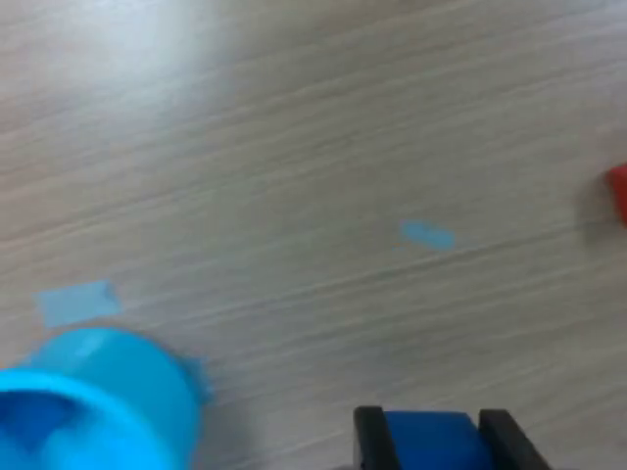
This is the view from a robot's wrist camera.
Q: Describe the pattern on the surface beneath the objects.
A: The surface has a streaky wood-grain pattern in brownish-grey tones.
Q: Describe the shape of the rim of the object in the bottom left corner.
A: The rim is round.
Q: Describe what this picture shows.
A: A gripper with black fingers holds a blue object above a wood-grain surface, with a light blue cup, some pieces of blue tape and part of a red object also in view.
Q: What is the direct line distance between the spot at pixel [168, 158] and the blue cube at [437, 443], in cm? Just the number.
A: 16.7
